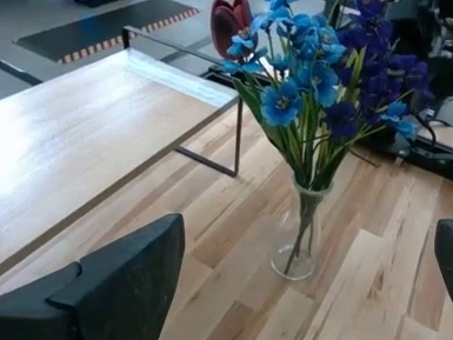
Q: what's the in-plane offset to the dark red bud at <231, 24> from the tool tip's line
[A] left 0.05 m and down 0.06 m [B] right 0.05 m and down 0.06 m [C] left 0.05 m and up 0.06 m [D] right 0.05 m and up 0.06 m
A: [C]
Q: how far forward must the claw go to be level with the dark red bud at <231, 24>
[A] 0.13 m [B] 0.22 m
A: [B]
